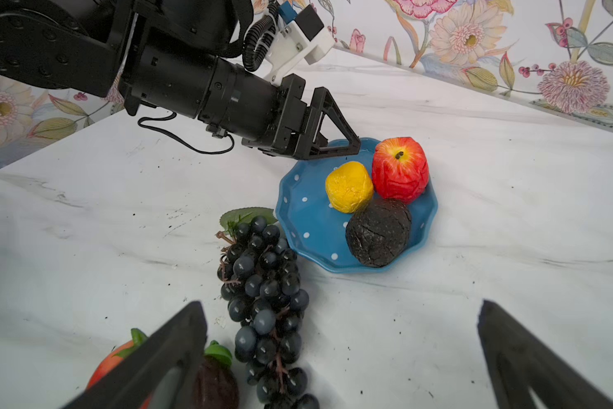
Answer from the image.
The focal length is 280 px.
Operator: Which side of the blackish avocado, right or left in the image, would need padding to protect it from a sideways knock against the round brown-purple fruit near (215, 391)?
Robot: Left
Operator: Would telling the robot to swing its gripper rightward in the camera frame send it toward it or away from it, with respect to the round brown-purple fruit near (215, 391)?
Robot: Away from it
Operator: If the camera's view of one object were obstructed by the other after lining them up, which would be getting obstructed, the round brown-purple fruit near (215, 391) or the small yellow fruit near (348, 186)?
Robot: The small yellow fruit
